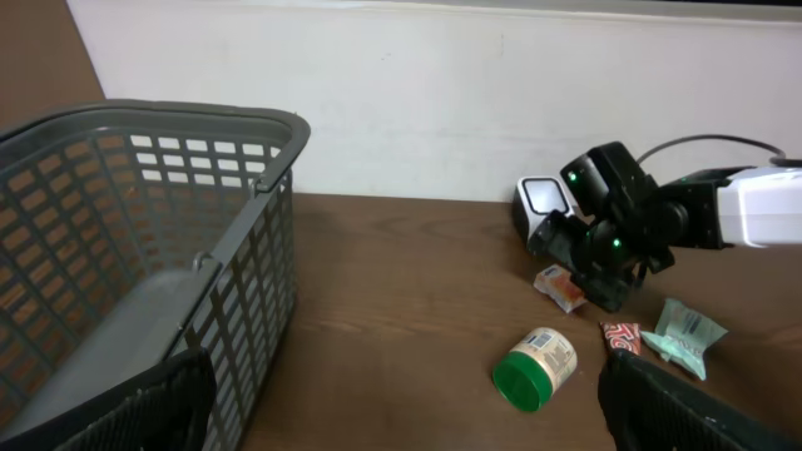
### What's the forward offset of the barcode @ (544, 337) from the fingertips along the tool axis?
307 mm along the approach axis.

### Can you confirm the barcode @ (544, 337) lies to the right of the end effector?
Yes.

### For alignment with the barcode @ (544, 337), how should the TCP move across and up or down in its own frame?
Shift 168 mm to the right and 261 mm down.

